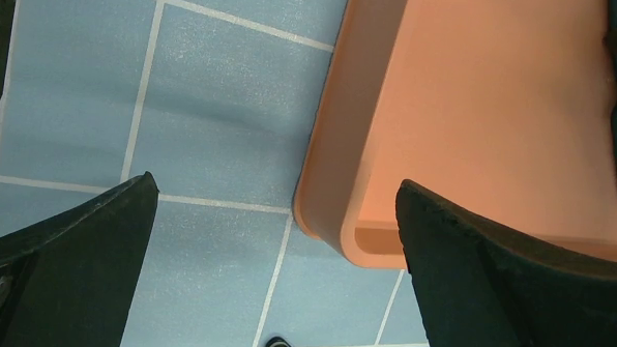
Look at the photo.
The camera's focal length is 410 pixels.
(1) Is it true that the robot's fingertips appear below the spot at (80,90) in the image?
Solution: Yes.
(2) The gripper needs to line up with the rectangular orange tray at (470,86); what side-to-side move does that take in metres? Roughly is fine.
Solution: 0.10 m right.
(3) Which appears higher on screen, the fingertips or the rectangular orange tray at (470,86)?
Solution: The rectangular orange tray at (470,86).
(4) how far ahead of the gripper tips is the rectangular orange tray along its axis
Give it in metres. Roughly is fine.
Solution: 0.07 m.
